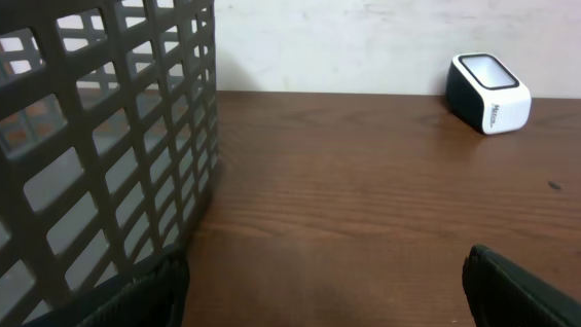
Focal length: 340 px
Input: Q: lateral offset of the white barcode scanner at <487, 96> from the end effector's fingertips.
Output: 22.9 centimeters to the right
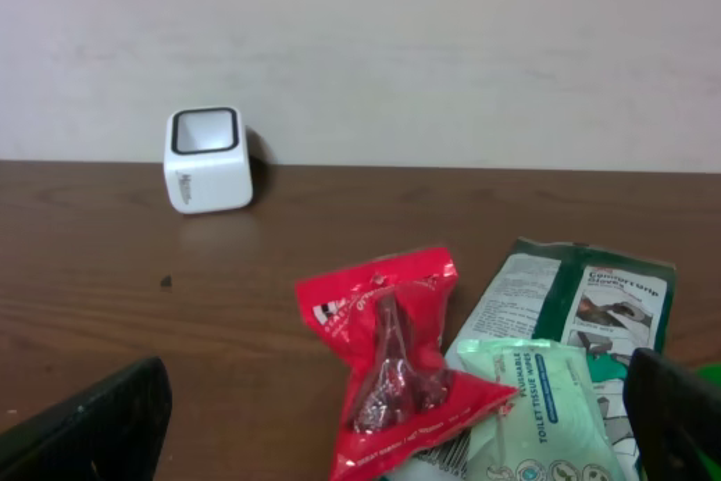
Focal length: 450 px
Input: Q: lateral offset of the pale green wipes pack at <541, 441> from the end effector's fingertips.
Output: 7.4 centimeters to the right
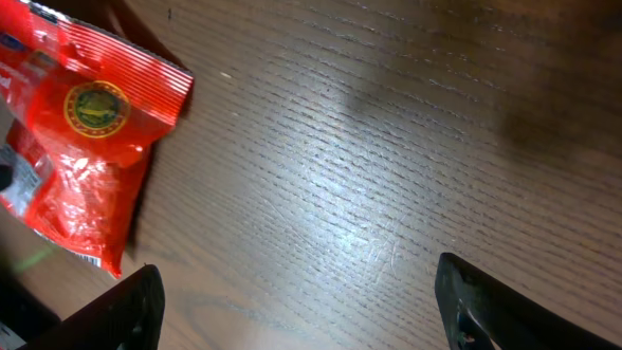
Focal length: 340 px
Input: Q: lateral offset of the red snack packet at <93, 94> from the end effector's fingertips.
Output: 9.9 centimeters to the left
